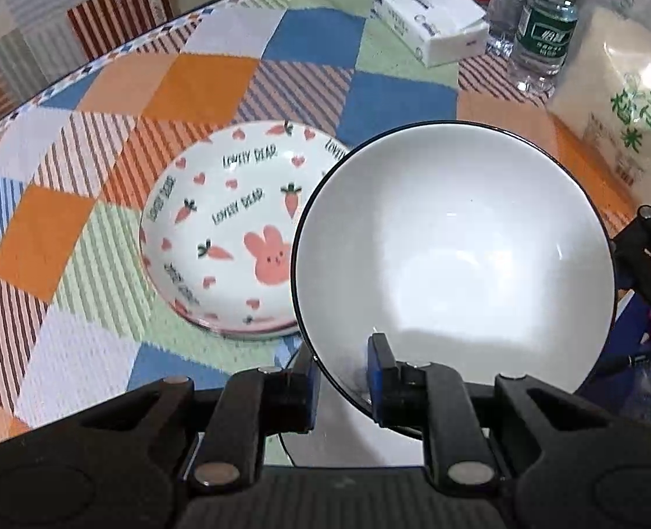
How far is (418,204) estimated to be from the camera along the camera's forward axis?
17.6 cm

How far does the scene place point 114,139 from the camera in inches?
18.41

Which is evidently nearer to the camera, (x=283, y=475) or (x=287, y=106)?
(x=283, y=475)

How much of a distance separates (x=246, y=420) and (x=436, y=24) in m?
0.509

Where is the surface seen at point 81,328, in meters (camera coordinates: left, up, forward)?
(0.237, -0.063, 0.371)

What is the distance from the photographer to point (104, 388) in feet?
1.136

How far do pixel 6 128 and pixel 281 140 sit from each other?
464 mm

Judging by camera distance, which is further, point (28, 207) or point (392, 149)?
point (28, 207)

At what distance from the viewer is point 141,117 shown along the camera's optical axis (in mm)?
480

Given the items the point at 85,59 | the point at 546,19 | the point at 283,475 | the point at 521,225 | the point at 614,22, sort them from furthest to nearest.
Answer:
the point at 85,59 > the point at 546,19 > the point at 614,22 > the point at 521,225 > the point at 283,475

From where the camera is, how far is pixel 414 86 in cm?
47.3

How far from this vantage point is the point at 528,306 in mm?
170

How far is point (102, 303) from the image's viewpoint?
380mm

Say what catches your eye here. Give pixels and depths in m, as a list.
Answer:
- tissue pack (428, 22): 0.452 m

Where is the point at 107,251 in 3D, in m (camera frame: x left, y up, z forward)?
(0.222, 0.012, 0.404)

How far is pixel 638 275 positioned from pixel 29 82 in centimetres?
150.6

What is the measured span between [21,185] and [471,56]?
60.3 cm

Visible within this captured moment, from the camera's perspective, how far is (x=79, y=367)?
1.162 feet
